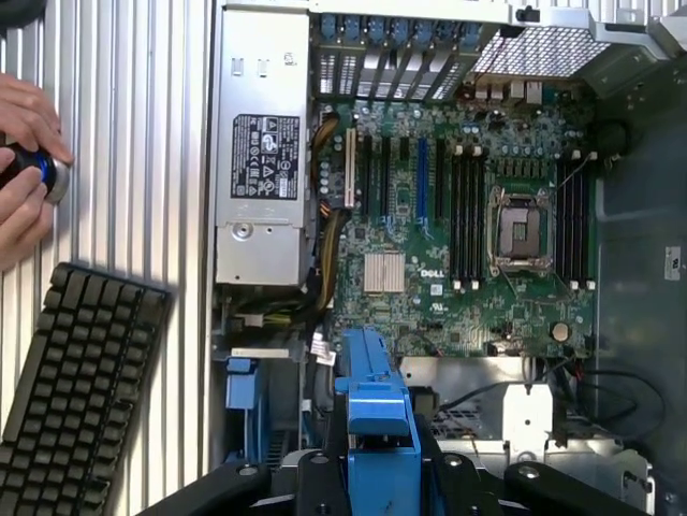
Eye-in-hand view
Of pixel (464,387) and the disk at pixel (376,402), the more remote from the camera is pixel (464,387).
In camera coordinates, pixel (374,120) has a depth of 477 millimetres.
The camera is separated from the keyboard at pixel (76,387) by 444 millimetres.
In camera coordinates, pixel (501,129) has a depth of 485 millimetres.
